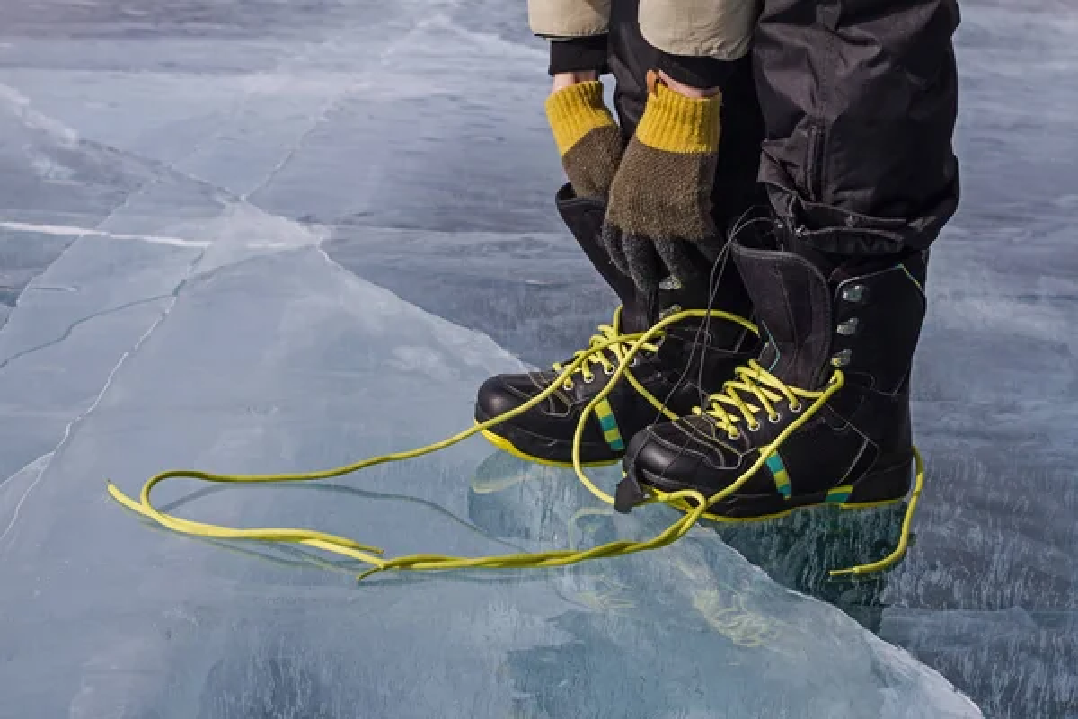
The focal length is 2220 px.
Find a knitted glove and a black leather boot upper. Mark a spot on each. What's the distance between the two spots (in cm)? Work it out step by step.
Knitted glove: at (665, 191), depth ≈ 226.1 cm
Black leather boot upper: at (805, 362), depth ≈ 226.3 cm
Offset across the image ≈ 22.6 cm
Depth offset = 226.3 - 226.1 = 0.2 cm
Distance = √(offset across the image² + depth offset²) = √(22.6² + 0.2²) = 22.6 cm
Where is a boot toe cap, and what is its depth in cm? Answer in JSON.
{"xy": [663, 457], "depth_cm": 227.6}
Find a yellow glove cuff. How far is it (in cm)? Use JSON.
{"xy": [680, 123], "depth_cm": 223.0}
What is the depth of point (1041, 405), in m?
2.640
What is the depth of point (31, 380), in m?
2.657
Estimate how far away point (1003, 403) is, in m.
2.645
